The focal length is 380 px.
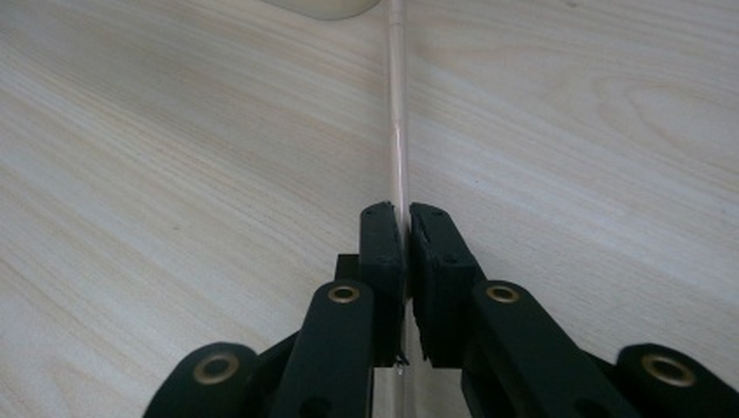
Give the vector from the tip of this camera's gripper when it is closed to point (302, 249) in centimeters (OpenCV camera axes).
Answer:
(-3.2, 0.8, 2.0)

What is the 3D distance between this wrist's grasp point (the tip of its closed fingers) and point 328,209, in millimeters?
35

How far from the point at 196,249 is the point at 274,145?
5.0 cm

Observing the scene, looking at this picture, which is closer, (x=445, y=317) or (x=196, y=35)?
(x=445, y=317)

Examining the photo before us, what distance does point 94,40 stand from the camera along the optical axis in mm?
187

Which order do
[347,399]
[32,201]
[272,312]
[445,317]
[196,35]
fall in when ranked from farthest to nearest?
[196,35]
[32,201]
[272,312]
[445,317]
[347,399]

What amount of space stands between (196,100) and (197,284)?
84mm

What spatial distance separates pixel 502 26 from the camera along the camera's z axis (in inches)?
6.66

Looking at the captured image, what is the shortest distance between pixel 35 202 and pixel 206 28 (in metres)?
0.107

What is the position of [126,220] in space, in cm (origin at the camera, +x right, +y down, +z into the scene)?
(-9.2, 0.4, 14.3)

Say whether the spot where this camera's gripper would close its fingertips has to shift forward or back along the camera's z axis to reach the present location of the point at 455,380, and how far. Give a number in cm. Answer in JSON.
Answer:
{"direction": "back", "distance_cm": 1.7}

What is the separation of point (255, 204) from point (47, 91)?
124 mm

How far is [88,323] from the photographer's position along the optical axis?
0.128 m

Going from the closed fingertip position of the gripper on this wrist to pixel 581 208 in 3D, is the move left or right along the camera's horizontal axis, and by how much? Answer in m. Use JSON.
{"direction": "right", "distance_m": 0.065}

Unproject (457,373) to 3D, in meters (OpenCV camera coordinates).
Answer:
(0.022, 0.042, 0.096)

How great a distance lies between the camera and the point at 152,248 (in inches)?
5.41

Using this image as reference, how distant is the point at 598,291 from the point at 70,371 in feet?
0.561

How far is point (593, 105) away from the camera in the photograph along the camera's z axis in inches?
5.83

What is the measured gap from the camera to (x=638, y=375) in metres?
0.055

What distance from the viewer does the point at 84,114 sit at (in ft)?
0.548

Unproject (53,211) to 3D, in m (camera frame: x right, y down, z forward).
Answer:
(-0.124, 0.001, 0.147)

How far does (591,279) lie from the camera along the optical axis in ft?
0.396

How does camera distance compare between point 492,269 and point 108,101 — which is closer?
point 492,269

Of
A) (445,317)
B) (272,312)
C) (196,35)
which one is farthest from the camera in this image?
(196,35)

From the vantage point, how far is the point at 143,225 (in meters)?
0.142

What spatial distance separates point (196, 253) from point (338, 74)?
0.309ft

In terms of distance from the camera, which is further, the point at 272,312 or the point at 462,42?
the point at 462,42
